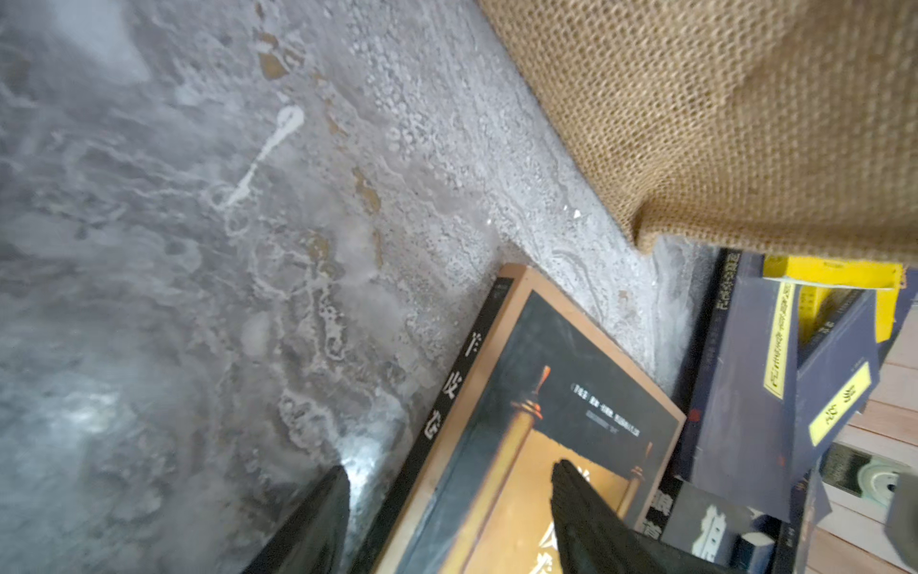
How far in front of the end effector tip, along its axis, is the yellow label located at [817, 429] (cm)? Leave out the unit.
15.7
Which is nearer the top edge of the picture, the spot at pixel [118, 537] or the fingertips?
the fingertips
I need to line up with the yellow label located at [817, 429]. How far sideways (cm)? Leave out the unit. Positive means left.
-35.3
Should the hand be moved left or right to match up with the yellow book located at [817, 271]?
right
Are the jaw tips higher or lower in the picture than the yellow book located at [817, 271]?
lower
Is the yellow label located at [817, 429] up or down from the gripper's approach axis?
down
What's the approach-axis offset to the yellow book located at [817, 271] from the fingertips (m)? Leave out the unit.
0.141
